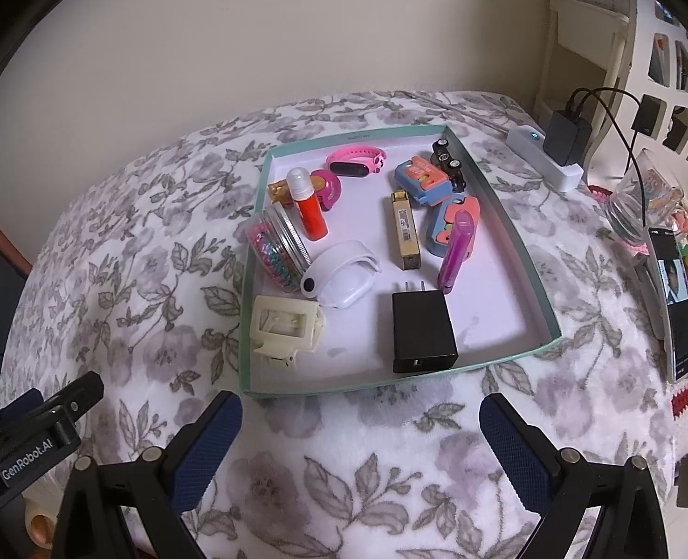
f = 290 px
Q1. Is the red glue bottle at (309, 207) more distant from the camera than 520 mm? True or false?
A1. False.

Q2. dist the black charger at (421, 331) to the bead jar at (276, 246) (millimeters)?
A2. 115 mm.

Q3. Is the spot at pixel (520, 192) at less than 700 mm from the camera? True or false?
A3. True.

Q4. What's the distance from my viewpoint to the teal-rimmed box lid at (503, 278) (millimeters)?
A4. 222 mm.

Q5. Could you estimate how far the black charger at (421, 331) is from the camera (millimeters)?
A5. 179 mm.

Q6. Nearer to camera: the pink watch at (355, 163), or the purple clip at (455, 249)?
A6. The purple clip.

Q7. distance from camera to the black plug at (567, 138) (millimeters)?
A7. 229 mm.

